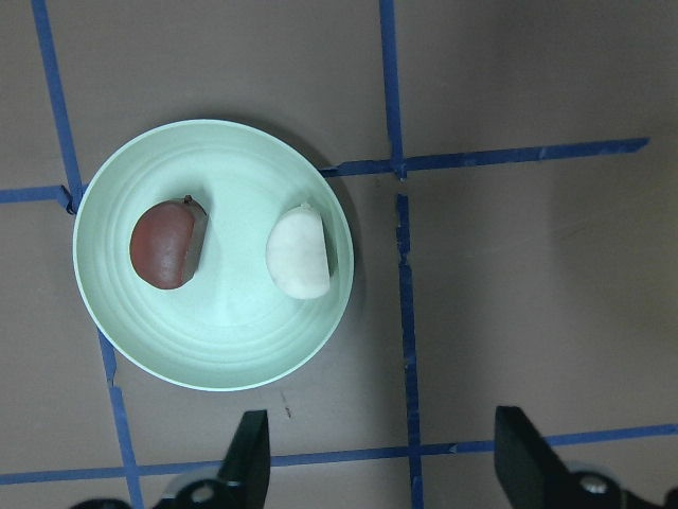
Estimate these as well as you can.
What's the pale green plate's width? 19.7 centimeters.
